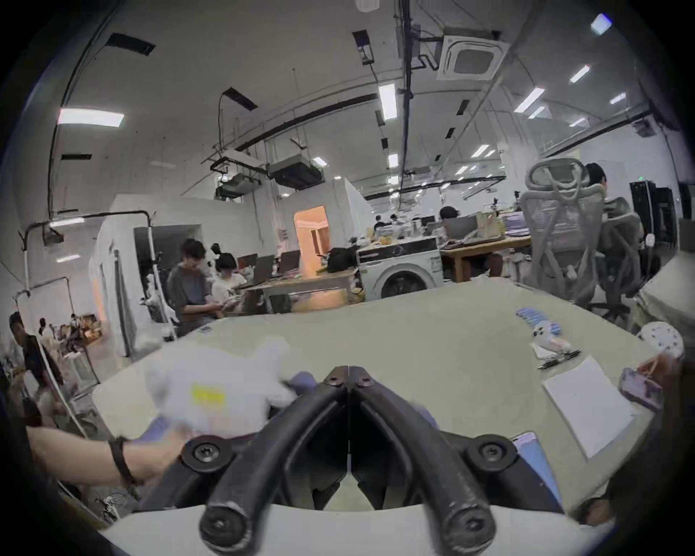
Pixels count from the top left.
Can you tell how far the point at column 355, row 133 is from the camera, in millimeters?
About 6169 millimeters.
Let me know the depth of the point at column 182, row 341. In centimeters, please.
About 93.8 centimeters from the camera.
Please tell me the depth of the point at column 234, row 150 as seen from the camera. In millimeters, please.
It's 3332 millimeters away.
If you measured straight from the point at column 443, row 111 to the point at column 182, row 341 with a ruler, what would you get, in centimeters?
859.0 centimeters
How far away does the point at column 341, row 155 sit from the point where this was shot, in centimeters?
Close to 701.0 centimeters.
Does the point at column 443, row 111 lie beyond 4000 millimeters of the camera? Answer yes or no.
Yes
